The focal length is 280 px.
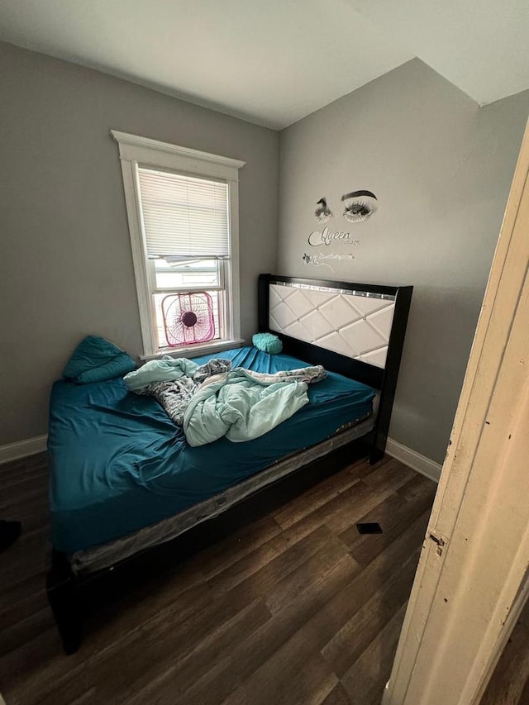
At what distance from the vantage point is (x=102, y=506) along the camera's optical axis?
1.13 m

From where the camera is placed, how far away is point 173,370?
84.4 inches

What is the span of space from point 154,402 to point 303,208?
222cm

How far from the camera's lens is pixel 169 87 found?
7.05ft

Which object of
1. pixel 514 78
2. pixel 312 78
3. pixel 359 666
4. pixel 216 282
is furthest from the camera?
pixel 216 282

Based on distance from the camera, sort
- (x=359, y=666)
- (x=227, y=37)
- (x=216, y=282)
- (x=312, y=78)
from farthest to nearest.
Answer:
1. (x=216, y=282)
2. (x=312, y=78)
3. (x=227, y=37)
4. (x=359, y=666)

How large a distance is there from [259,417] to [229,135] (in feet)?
8.34

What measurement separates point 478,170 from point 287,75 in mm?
1461

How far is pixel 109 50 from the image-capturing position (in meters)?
1.79

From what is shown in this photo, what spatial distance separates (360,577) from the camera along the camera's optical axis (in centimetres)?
144

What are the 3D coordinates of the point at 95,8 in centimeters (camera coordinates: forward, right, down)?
(150, -90, -182)

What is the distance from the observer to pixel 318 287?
2.49 meters

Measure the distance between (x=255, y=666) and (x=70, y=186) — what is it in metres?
2.97

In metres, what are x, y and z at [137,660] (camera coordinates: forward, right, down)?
(1.13, -0.51, 1.23)

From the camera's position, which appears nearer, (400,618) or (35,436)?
(400,618)

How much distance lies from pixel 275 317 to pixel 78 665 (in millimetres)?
2644

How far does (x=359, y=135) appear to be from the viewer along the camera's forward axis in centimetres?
219

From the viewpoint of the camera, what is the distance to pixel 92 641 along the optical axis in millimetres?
1175

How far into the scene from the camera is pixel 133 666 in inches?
43.7

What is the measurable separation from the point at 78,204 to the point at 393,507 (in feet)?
10.1

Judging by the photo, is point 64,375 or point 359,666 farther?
point 64,375

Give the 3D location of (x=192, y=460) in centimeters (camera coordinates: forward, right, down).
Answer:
(137, -35, 52)

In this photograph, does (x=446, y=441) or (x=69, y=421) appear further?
(x=446, y=441)
